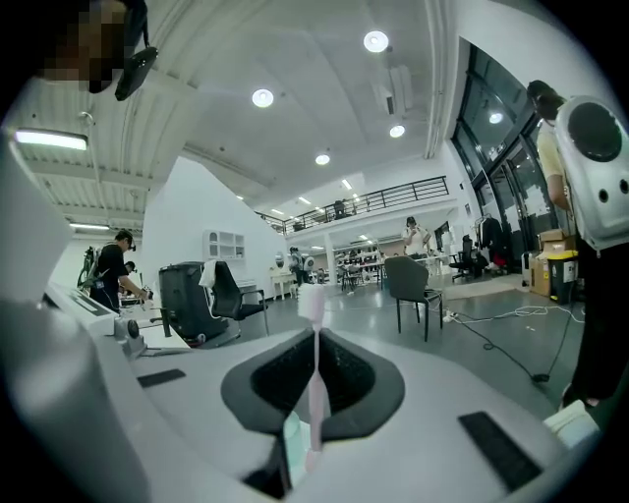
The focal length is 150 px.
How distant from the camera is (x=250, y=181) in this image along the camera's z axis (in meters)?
6.992

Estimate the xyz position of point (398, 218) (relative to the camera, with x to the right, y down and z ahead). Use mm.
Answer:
(3081, -1451, 5126)

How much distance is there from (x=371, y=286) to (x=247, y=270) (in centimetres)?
394.2

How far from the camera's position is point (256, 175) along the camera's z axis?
6.723 meters

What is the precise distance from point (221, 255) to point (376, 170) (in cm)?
672.1

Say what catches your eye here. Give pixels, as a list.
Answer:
- toothbrush (313, 384)

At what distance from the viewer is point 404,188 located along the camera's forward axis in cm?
510.4

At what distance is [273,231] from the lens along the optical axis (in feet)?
16.411

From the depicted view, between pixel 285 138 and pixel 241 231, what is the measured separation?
4.156 meters

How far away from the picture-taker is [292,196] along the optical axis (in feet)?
26.966

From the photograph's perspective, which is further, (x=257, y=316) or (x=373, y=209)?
(x=373, y=209)

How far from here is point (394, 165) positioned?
5.341m

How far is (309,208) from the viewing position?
10165 mm

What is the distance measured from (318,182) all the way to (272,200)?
125.05 inches

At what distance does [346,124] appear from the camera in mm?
4277

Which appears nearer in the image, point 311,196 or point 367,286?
point 367,286

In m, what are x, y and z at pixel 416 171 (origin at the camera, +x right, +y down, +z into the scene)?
(4.001, -3.459, 4.859)

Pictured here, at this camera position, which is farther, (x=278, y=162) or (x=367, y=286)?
(x=278, y=162)
